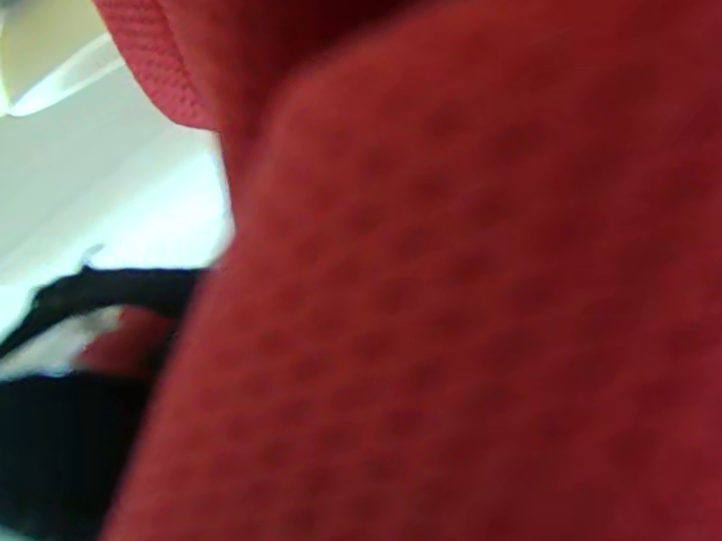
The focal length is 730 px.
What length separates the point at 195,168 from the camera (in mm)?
420

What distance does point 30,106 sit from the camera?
0.426m

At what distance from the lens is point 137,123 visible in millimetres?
423

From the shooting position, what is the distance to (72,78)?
42.2 cm

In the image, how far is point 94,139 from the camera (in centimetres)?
42.5

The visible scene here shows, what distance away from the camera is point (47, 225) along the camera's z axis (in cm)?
42.3

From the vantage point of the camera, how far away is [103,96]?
428mm

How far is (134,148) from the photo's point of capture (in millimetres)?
420

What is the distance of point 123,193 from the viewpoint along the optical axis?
420mm
